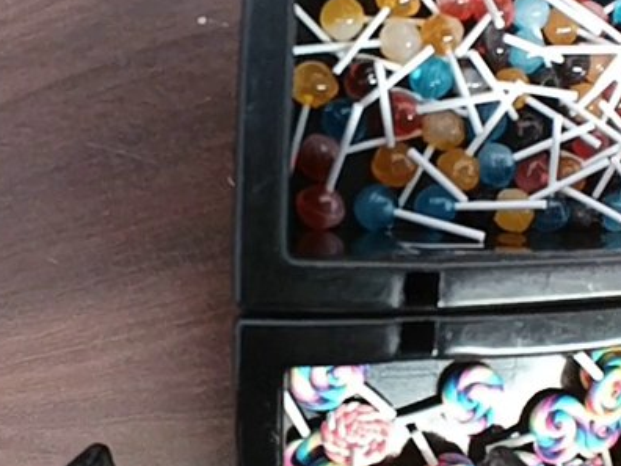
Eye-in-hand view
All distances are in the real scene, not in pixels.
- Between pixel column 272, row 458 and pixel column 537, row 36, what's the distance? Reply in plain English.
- Pixel column 537, row 36 lies at a distance from pixel column 272, row 458 of about 15.6 centimeters.
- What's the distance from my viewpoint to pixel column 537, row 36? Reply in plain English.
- Seen from the camera, pixel column 537, row 36 lies at a depth of 16.3 centimeters.
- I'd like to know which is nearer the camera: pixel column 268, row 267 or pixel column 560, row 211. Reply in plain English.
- Of pixel column 268, row 267 and pixel column 560, row 211, nearest the camera position is pixel column 268, row 267.
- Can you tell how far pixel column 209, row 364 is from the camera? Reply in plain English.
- The depth of pixel column 209, row 364 is 17.6 centimeters.
